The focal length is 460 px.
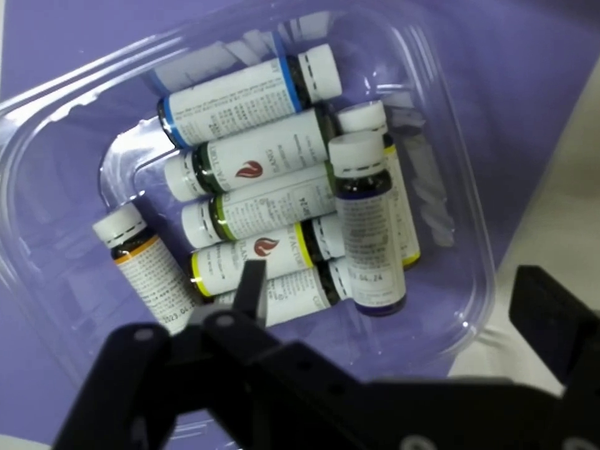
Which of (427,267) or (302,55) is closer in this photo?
(302,55)

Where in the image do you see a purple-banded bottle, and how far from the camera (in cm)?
(370,238), 18.8 cm

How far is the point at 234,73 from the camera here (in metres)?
0.19

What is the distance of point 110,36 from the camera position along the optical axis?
209mm

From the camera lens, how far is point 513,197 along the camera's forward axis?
229 mm

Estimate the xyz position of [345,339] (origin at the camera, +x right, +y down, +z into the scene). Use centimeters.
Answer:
(2.5, 6.2, 24.7)

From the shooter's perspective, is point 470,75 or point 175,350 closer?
point 175,350

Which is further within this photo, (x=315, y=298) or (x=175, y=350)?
(x=315, y=298)

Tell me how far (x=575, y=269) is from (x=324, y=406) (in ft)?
0.71

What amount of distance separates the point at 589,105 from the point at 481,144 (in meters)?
0.05

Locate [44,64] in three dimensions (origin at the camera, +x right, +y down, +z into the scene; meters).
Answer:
(-0.118, -0.074, 0.214)

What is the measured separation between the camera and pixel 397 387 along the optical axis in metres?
0.09

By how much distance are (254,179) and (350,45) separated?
0.07 meters

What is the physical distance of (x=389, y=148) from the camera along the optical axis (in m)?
0.20

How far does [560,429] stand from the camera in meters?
0.07

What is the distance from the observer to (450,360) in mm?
261

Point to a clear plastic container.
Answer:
(469,188)

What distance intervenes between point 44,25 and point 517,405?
23.4 cm

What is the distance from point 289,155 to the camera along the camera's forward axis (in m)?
0.20
